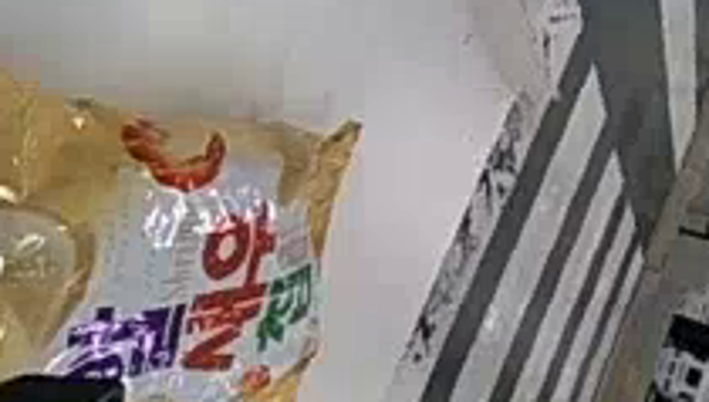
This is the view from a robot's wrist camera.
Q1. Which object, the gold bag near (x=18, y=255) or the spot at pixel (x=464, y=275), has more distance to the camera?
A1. The spot at pixel (x=464, y=275)

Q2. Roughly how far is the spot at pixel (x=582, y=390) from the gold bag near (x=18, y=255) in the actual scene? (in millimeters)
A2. About 5848mm

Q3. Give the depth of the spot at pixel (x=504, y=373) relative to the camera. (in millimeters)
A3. About 3700mm

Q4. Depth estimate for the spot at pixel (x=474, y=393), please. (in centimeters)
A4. About 338.0cm

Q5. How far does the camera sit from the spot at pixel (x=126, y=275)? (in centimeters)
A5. About 27.9cm

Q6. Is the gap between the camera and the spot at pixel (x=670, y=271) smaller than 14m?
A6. Yes

